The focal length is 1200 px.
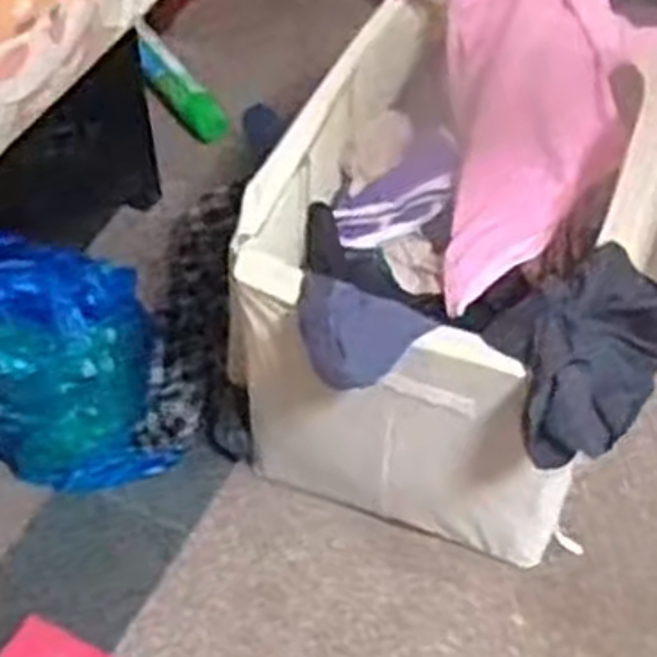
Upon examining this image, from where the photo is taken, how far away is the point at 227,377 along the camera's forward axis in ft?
5.225

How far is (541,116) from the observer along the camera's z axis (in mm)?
1666

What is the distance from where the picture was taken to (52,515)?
5.270 feet

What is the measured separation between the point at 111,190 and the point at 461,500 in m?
0.785

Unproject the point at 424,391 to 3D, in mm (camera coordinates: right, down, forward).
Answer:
(106, 71, 1325)

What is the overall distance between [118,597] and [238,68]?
1082 millimetres

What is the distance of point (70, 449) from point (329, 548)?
36.1 cm

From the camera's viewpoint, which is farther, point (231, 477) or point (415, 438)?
point (231, 477)

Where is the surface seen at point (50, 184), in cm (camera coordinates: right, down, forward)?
(-41.2, -21.0, 186.2)

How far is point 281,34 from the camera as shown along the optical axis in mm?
2235

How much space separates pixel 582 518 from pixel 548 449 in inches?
14.42

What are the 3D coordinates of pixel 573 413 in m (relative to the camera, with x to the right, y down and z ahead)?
(0.259, 0.089, 1.253)

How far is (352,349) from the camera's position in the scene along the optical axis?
1303 millimetres

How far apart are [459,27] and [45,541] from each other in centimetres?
89.6

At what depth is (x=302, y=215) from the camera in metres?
1.514

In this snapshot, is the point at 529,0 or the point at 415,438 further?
the point at 529,0

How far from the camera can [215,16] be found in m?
2.210

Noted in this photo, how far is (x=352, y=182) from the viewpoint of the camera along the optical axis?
1.728 metres

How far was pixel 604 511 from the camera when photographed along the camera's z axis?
1.610 metres

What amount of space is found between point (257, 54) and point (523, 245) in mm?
853
